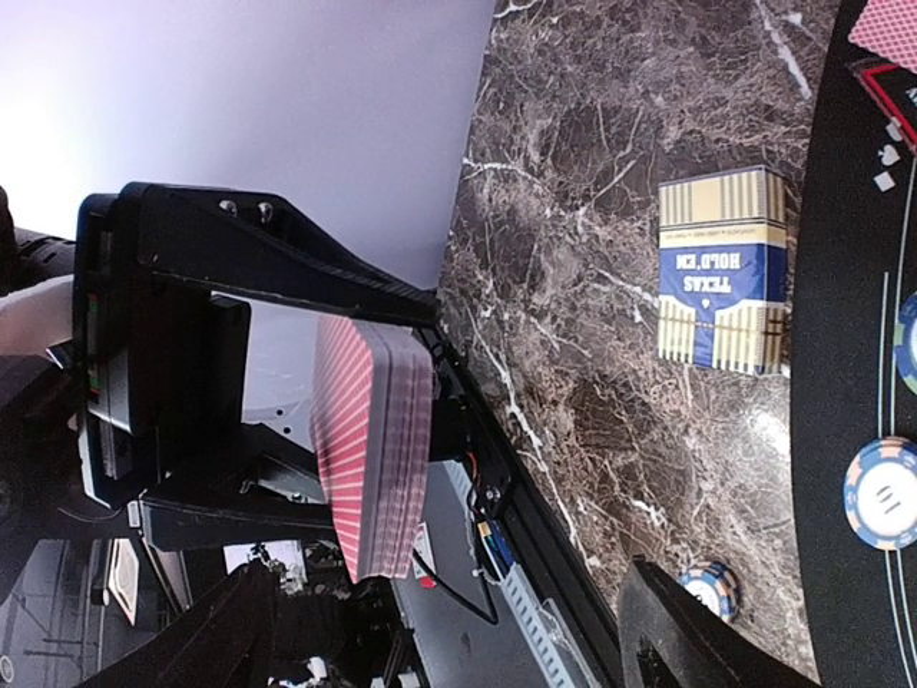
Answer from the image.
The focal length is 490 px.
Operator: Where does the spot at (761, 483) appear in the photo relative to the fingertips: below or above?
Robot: The spot at (761, 483) appears above the fingertips in the photo.
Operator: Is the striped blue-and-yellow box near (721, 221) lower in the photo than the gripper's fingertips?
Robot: No.
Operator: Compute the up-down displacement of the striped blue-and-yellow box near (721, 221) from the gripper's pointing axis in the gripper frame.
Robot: 2.1 inches up in the wrist view.
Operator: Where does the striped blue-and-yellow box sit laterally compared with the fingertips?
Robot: 4.9 inches right, approximately.
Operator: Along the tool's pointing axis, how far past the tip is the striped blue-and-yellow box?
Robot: Around 5.4 inches forward.
